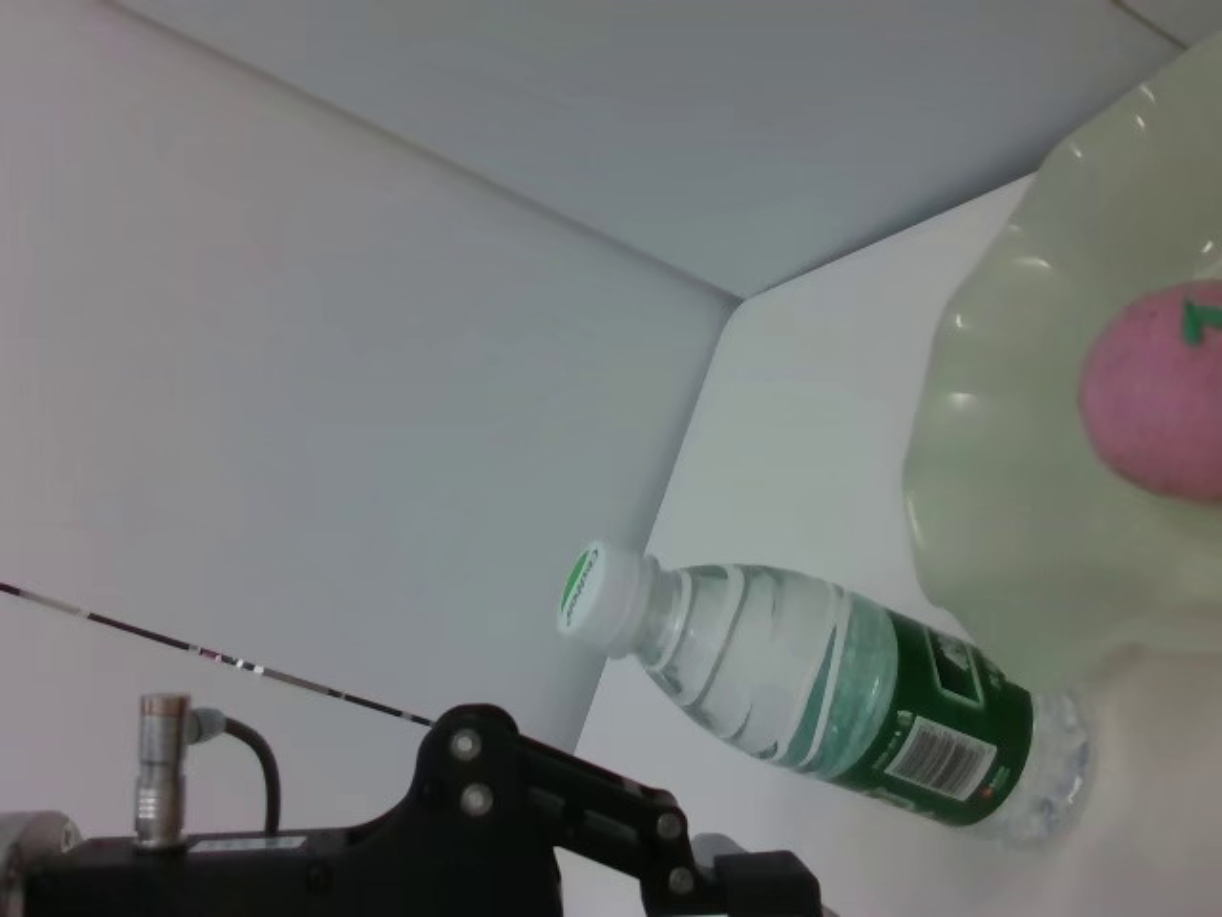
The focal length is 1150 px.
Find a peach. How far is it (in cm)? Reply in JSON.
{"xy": [1154, 392], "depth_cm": 34.0}
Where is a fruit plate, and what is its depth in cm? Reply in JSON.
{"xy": [1012, 478], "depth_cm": 42.5}
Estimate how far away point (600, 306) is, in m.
0.82
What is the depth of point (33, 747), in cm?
69.7
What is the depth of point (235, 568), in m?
0.74
